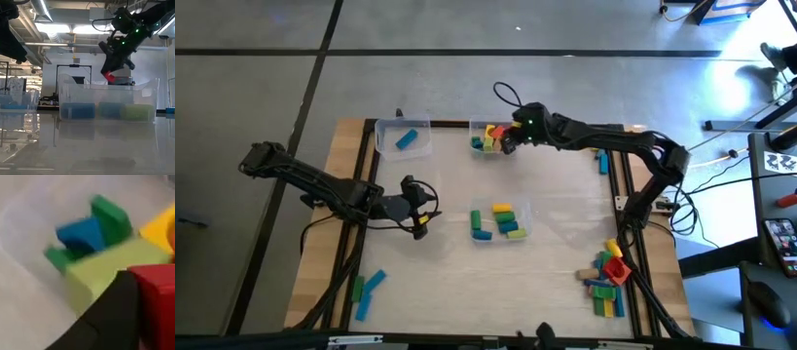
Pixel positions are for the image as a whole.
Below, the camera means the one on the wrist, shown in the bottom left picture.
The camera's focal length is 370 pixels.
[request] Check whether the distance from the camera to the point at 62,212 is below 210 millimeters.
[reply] No
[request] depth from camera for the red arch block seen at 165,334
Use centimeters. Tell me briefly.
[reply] In camera coordinates, the red arch block seen at 165,334 has a depth of 8.8 centimeters.
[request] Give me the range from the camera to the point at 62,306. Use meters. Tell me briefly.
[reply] The distance from the camera to the point at 62,306 is 0.287 meters.
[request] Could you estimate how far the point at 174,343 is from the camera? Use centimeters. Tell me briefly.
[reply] The point at 174,343 has a depth from the camera of 8.8 centimeters.
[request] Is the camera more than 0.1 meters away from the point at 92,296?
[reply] Yes
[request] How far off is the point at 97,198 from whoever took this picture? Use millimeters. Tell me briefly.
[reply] The z-distance from the camera to the point at 97,198 is 273 millimeters.
